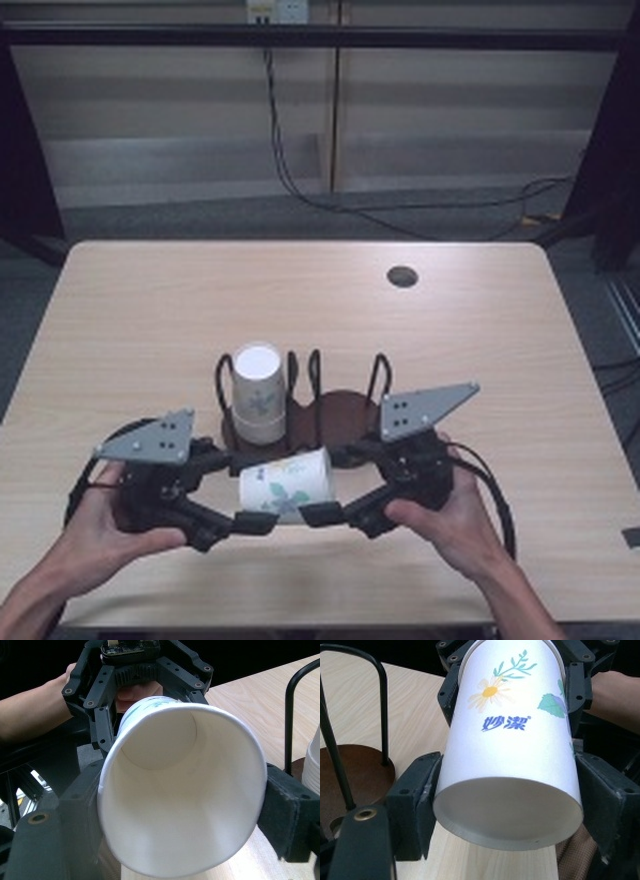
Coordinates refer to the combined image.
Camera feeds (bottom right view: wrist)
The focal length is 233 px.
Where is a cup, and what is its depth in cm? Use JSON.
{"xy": [508, 758], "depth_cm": 7.3}
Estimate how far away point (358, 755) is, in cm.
26.6
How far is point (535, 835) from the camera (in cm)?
9.6
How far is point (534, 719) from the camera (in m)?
0.08
